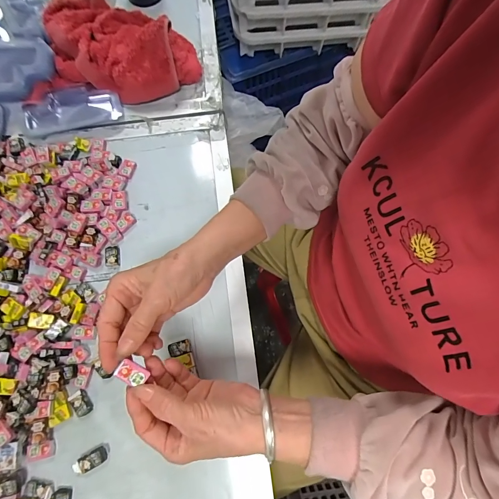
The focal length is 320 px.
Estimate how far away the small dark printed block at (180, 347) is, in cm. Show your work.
Edge pixels: (168, 352), (191, 344)
Real span ≈ 3.0 cm
Span in pixels = √((191 - 168)² + (352 - 344)²) = 24 px
Depth = focal length × real span / span in pixels = 320 × 3.0 / 24 = 40.0 cm
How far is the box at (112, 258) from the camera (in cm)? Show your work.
Edge pixels: (112, 245), (112, 268)
Real span ≈ 3.0 cm
Span in pixels = 268 - 245 = 23 px
Depth = focal length × real span / span in pixels = 320 × 3.0 / 23 = 41.7 cm
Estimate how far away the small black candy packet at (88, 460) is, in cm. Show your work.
Edge pixels: (72, 470), (109, 447)
Real span ≈ 4.8 cm
Span in pixels = √((109 - 72)² + (470 - 447)²) = 44 px
Depth = focal length × real span / span in pixels = 320 × 4.8 / 44 = 34.9 cm
